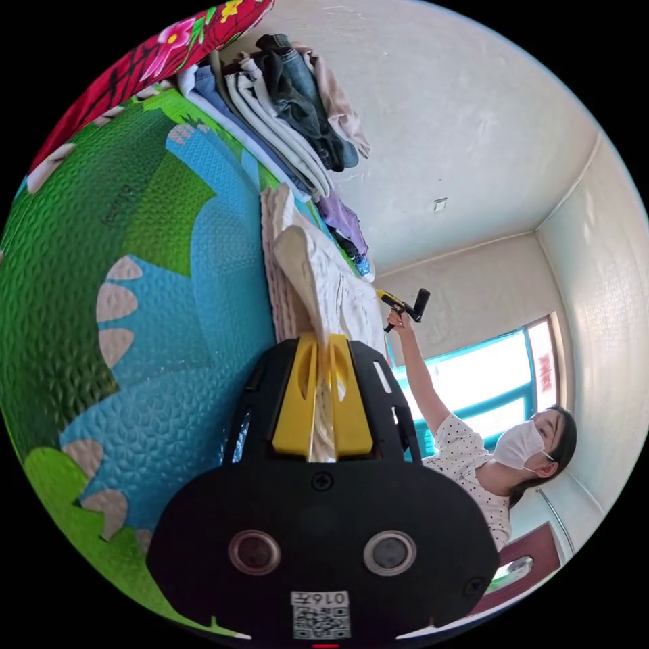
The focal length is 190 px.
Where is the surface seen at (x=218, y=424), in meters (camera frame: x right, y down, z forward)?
(-0.072, 0.061, 0.105)

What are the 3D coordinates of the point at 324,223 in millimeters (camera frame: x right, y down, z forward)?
(-14, -453, 726)

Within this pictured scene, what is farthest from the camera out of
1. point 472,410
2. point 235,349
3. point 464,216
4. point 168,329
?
point 472,410

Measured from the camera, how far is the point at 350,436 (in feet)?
0.212

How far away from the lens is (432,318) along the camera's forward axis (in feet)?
7.675

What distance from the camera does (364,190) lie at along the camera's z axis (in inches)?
40.92

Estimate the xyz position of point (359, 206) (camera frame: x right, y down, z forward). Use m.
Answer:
(0.229, -0.894, 1.185)

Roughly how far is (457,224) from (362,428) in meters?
2.291

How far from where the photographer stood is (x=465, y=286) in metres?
2.145

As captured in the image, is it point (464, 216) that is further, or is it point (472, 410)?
point (472, 410)

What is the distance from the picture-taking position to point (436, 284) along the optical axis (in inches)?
91.10

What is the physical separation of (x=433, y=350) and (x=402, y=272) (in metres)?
1.168

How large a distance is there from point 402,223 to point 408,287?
1161 mm

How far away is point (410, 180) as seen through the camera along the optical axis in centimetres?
96.4

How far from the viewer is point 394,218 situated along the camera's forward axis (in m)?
1.376

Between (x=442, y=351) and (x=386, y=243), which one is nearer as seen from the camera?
(x=386, y=243)

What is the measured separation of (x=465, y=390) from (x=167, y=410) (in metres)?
3.034

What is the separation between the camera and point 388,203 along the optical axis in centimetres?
119.1

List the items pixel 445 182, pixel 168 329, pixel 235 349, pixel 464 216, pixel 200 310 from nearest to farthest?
pixel 168 329 → pixel 200 310 → pixel 235 349 → pixel 445 182 → pixel 464 216

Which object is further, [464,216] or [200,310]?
[464,216]

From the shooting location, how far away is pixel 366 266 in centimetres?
127.2

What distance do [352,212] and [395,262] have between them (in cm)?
146.4

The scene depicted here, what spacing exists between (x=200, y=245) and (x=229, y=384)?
0.117 m
